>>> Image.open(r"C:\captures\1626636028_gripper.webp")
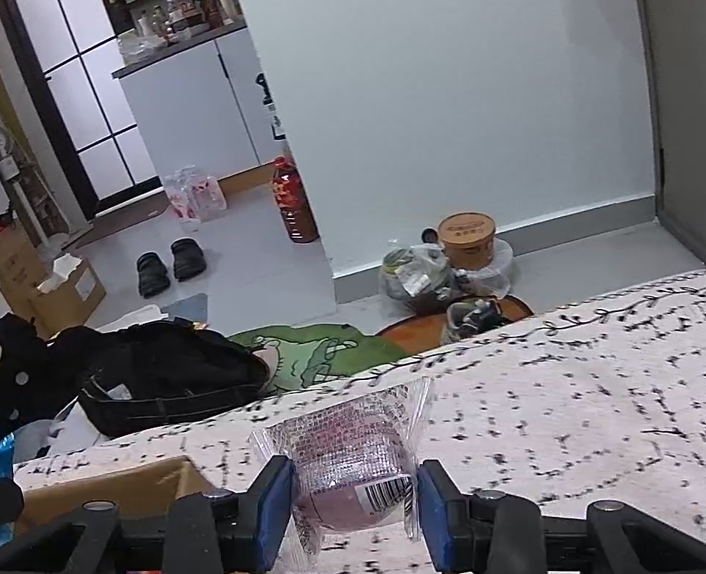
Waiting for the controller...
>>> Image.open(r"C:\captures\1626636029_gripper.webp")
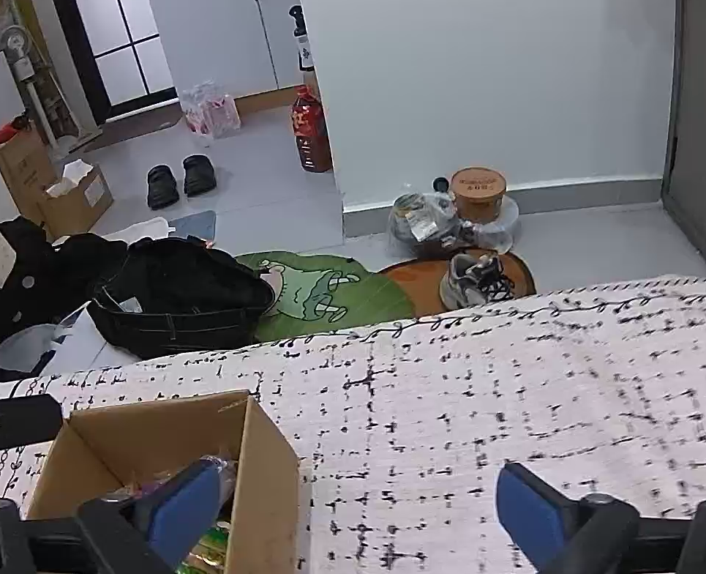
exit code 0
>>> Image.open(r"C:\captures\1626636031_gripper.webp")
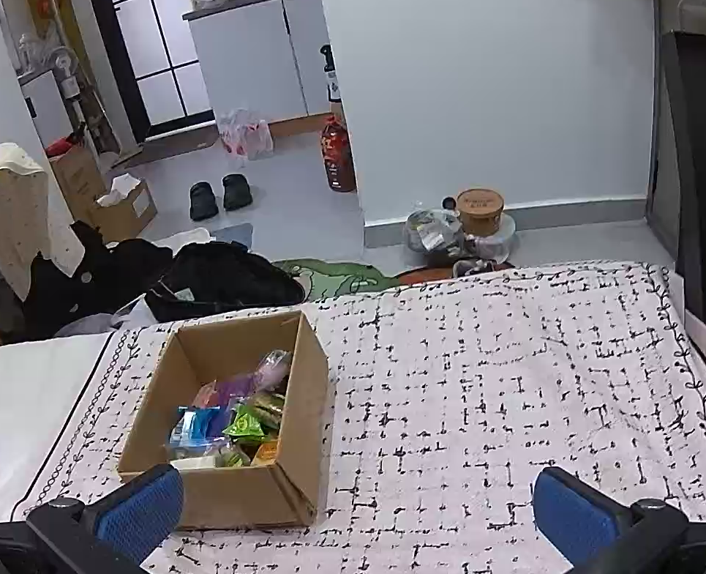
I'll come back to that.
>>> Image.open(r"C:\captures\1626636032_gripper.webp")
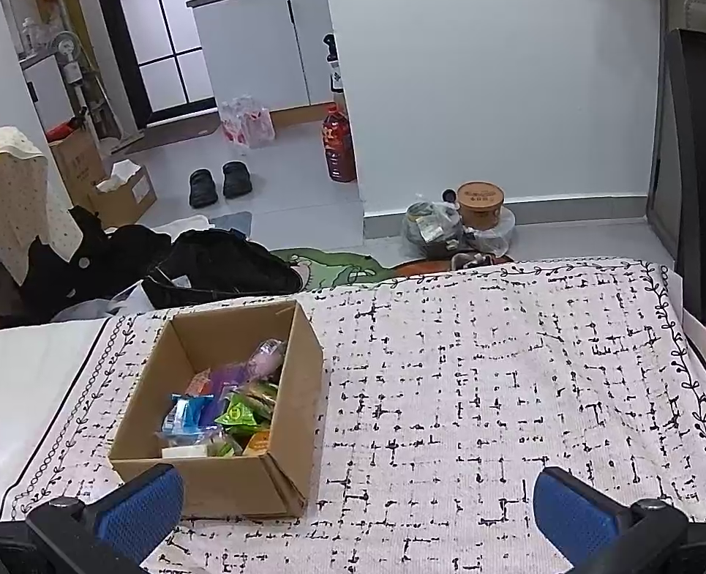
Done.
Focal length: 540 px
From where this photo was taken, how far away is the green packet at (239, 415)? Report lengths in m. 0.51
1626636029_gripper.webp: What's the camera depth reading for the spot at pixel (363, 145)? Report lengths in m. 1.39
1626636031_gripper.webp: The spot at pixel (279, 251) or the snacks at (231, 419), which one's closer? snacks at (231, 419)
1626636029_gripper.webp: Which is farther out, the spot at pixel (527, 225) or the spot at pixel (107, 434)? spot at pixel (527, 225)
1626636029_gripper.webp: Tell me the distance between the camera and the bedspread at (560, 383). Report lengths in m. 0.39
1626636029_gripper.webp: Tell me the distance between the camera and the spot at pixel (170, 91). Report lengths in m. 2.89
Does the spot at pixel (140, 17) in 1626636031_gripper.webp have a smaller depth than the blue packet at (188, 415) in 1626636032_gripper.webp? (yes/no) No
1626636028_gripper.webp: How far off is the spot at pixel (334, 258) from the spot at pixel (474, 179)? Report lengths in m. 0.41
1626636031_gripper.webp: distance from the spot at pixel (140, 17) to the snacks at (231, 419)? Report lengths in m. 3.13
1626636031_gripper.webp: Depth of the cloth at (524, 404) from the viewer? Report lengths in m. 0.51
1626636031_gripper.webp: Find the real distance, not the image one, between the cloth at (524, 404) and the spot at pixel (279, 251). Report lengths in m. 1.39
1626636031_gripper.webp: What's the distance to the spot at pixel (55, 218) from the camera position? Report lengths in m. 1.17
